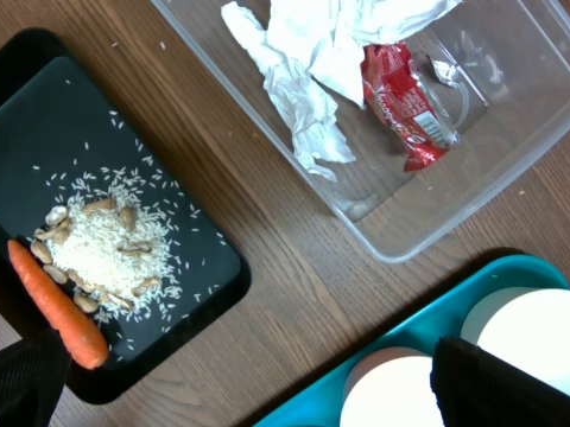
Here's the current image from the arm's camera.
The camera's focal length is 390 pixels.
[INFO] gripper lateral delta to the red wrapper near x=396, y=96: Right: 11.6 cm.
[INFO] the black tray near x=16, y=122 L-R distance from jaws: Left: 20.3 cm.
[INFO] fingertip distance (the carrot near x=84, y=342): 28.1 cm.
[INFO] the red wrapper near x=396, y=96 above/below tool axis (wrist cam): Up: 2.1 cm.
